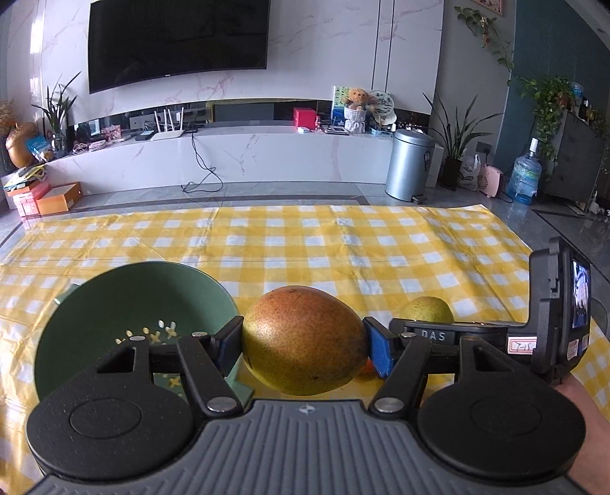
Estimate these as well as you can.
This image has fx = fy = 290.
From where the camera stands, is the point at (372, 70) or the point at (522, 404) closer? Use a full sentence.

Between the point at (372, 70) and the point at (522, 404), the one more in the foreground is the point at (522, 404).

What's the distance from my viewpoint to the point at (428, 114)? Answer in a sentence.

The distance between the camera and the point at (428, 114) comes out to 1.79 m.

I need to know: is the point at (484, 99) nearer the camera than the point at (161, 81) is?

Nope.

